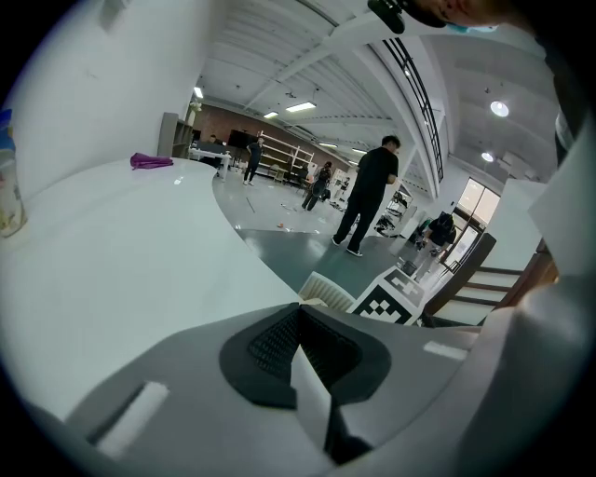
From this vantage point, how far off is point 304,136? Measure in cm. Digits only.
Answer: 506.6
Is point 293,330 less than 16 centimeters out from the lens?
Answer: Yes
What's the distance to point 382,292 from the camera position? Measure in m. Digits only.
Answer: 0.136
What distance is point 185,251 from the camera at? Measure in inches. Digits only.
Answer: 6.2
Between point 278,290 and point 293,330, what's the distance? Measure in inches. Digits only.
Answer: 3.2
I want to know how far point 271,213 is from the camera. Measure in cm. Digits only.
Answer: 292.0
